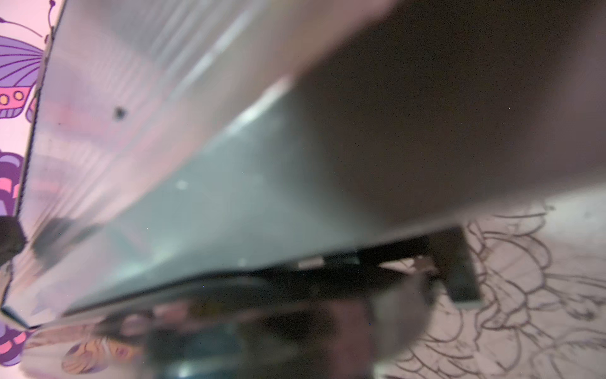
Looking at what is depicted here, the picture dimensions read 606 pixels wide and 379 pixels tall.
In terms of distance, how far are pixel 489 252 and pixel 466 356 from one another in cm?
3.8

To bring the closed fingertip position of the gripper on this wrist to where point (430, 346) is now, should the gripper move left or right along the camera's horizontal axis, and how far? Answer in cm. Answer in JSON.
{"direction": "right", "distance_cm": 5.5}

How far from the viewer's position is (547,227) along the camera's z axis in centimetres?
7.4

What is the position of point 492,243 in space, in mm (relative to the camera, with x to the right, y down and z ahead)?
(75, 20, 82)

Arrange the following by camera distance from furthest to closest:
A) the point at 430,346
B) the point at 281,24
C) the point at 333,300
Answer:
the point at 430,346, the point at 333,300, the point at 281,24

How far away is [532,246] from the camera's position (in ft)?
0.249

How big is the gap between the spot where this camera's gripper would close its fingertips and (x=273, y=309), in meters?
0.042

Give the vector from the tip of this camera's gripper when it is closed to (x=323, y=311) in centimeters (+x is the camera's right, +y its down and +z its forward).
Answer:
(0.6, -1.9, -3.7)

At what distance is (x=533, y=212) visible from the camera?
7.7 cm

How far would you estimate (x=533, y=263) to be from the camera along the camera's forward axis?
7.5cm

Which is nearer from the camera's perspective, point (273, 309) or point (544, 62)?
point (544, 62)

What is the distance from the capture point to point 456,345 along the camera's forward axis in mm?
84

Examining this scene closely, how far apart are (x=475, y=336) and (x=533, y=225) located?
4.4 centimetres

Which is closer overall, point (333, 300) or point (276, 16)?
point (276, 16)

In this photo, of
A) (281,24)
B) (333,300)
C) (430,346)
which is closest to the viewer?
(281,24)

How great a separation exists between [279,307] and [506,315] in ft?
0.276

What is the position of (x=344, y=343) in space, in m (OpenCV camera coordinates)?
(0.014, 0.043, 0.062)

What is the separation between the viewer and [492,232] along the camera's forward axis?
8.2 centimetres

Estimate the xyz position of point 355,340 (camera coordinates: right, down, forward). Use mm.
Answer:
(17, 42, 62)

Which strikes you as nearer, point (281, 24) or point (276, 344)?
point (281, 24)

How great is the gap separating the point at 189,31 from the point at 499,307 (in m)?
0.126

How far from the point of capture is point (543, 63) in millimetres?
35

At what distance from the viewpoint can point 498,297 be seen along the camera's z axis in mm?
79

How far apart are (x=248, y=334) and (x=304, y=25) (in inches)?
2.62

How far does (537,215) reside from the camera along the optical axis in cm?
7.6

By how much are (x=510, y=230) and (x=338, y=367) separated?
0.078 metres
